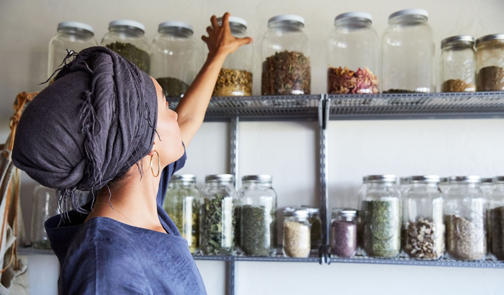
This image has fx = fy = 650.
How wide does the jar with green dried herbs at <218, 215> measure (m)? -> 0.07 m
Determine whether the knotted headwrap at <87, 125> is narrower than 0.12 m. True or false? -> false
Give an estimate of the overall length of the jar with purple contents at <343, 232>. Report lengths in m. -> 0.10 m
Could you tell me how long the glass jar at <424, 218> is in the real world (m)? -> 0.17 m
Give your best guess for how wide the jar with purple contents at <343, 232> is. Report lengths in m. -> 0.06 m
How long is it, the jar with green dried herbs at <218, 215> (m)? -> 0.18 m
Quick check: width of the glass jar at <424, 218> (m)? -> 0.08 m
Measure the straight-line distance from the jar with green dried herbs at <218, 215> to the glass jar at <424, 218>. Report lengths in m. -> 0.44 m
